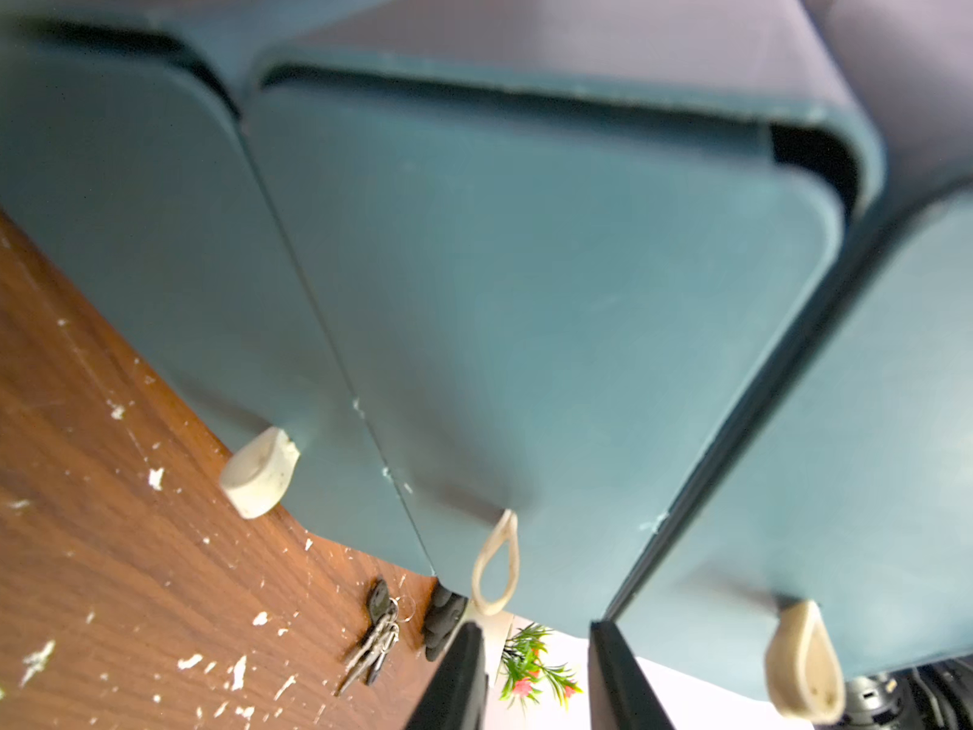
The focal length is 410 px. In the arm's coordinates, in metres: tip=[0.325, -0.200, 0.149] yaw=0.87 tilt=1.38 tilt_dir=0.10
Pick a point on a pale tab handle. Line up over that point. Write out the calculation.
Pale tab handle: pixel (259, 469)
Where the gripper would land: (60, 478)
Offset right in the image ≈ 0.016 m
Offset up in the image ≈ -0.006 m, after correcting for the viewing angle (in raw pixels, the point is above the landing spot)
Image right, in the arm's axes = (cos(yaw), sin(yaw)) = (cos(0.87), sin(0.87)) = (0.645, 0.764)
Image up, in the arm's axes = (-sin(yaw), cos(yaw)) = (-0.764, 0.645)
Move = offset right * image right + offset up * image up = 0.016 * (0.645, 0.764) + (-0.006) * (-0.764, 0.645) = (0.015, 0.008) m
Target = tip + move = (0.325, -0.200) + (0.015, 0.008) = (0.340, -0.192) m
Distance to move = sqrt(0.015^2 + 0.008^2) = 0.017 m
Lined up to begin with (within 0.02 m)? 0.017 < 0.02, so yes
